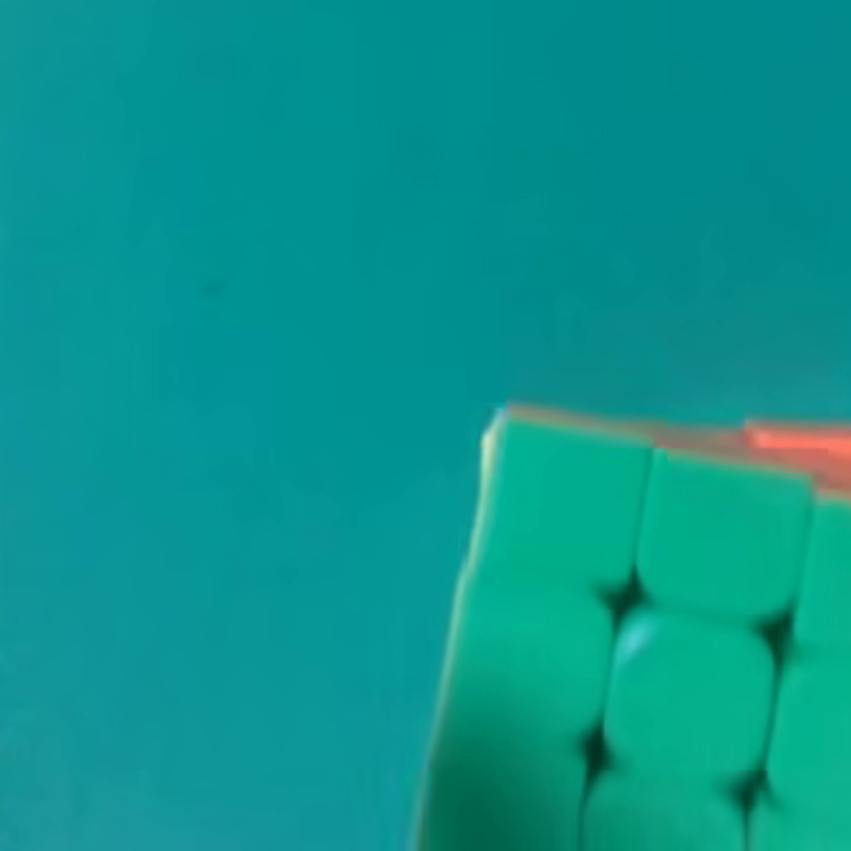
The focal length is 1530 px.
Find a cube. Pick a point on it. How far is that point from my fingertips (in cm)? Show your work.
Where the fingertips would meet: at (543, 631), depth ~ 12.0 cm
Cube: at (693, 681), depth ~ 16.8 cm
Ahead = object depth - fingertip depth = 16.8 - 12.0 = 4.8 cm
Right of the fingertips ~ 1.7 cm
Down from the fingertips ~ 1.7 cm
Distance = sqrt(ahead**2 + right**2 + down**2) = sqrt(4.8**2 + 1.7**2 + 1.7**2) = 5.4 cm
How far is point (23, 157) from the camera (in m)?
0.235
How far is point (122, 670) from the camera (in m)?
0.230
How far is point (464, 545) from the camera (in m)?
0.227
